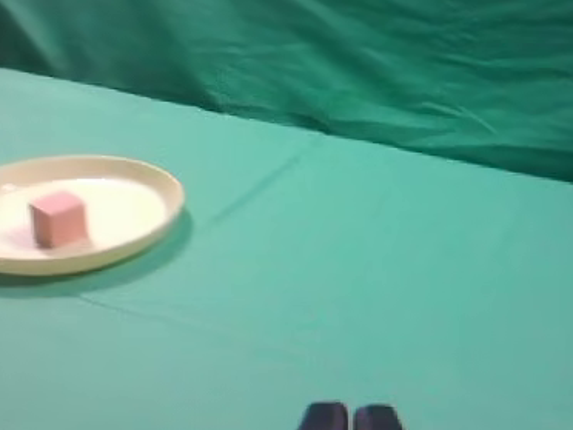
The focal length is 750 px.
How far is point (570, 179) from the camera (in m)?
0.728
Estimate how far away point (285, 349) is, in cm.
47.8
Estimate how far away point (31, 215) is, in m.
0.576
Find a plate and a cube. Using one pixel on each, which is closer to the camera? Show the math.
Plate: at (134, 205), depth ≈ 63.4 cm
Cube: at (57, 216), depth ≈ 56.2 cm
Comparison: 56.2 < 63.4
Closer: cube
